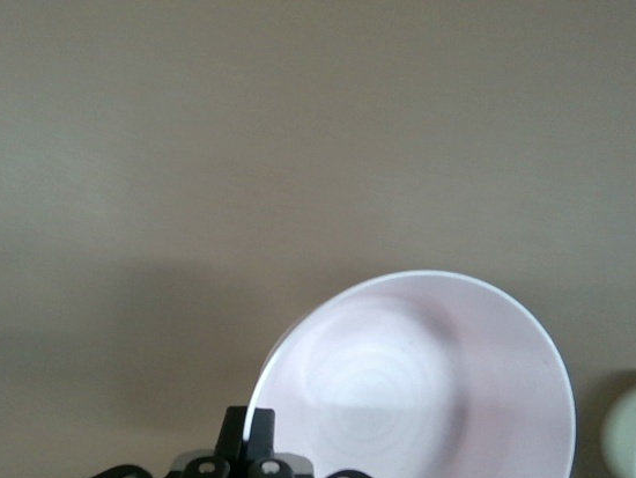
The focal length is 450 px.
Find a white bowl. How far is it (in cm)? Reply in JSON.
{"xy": [421, 381], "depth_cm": 17.8}
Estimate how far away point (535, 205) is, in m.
0.341
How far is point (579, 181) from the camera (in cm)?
34.2
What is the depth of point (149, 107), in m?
0.307
